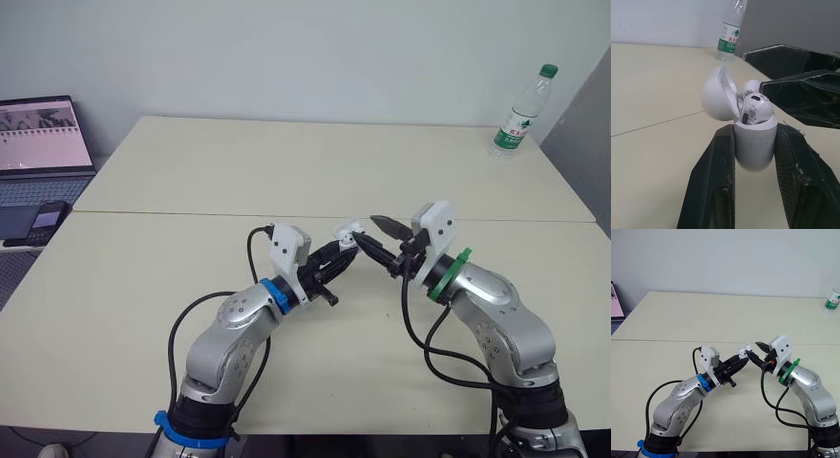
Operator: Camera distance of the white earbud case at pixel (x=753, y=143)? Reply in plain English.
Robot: Roughly 79 millimetres.
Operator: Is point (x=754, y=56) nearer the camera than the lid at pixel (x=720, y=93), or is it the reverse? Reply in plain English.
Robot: The lid at pixel (x=720, y=93) is nearer the lens.
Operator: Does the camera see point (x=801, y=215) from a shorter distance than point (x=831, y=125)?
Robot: yes
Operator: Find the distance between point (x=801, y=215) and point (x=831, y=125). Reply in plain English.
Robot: I get 47 millimetres.
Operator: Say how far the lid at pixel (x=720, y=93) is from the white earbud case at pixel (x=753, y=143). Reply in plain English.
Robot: About 25 millimetres, straight-line.
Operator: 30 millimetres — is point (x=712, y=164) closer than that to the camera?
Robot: no
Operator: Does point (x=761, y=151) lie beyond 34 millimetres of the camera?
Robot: yes
